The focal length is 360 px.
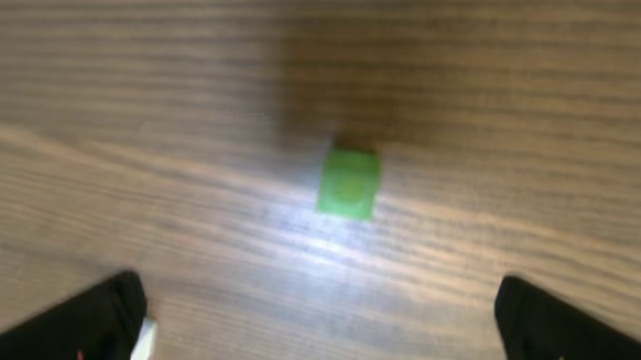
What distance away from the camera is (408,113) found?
0.590 ft

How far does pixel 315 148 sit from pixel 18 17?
17.8 centimetres

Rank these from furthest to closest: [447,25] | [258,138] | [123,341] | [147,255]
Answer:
[147,255] → [258,138] → [447,25] → [123,341]

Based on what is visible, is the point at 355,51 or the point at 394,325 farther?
the point at 394,325

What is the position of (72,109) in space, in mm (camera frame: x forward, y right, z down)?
(202, -141, -40)

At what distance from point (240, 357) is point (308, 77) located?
17.0cm

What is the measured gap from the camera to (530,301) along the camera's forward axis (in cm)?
8.4

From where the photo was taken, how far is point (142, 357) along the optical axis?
22.1 cm

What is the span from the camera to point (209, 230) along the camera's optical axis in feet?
0.67

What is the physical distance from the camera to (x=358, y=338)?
0.21 meters

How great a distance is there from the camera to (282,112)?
0.616ft

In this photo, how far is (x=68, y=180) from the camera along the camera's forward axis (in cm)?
21.0

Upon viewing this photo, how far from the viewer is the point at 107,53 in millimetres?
193

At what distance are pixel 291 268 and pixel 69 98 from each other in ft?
0.52

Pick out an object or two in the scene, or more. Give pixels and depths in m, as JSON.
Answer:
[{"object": "green cube", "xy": [349, 183], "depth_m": 0.163}]

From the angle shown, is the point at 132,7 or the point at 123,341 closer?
the point at 123,341

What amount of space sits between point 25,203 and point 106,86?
92mm

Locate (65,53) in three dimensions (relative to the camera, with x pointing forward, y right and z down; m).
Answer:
(0.196, -0.140, -0.070)
